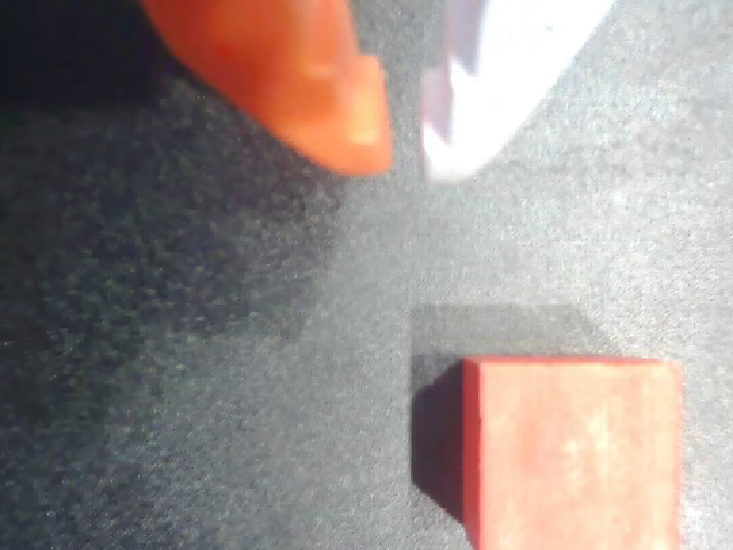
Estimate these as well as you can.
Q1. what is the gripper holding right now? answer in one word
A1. nothing

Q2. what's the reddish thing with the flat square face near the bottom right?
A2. it's a red block.

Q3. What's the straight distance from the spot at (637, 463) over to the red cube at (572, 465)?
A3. ~0.016 meters

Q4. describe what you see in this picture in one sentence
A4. an orange gripper finger and a white one point down from the top over a dark grey textured surface, with a red block at the lower right casting a shadow.

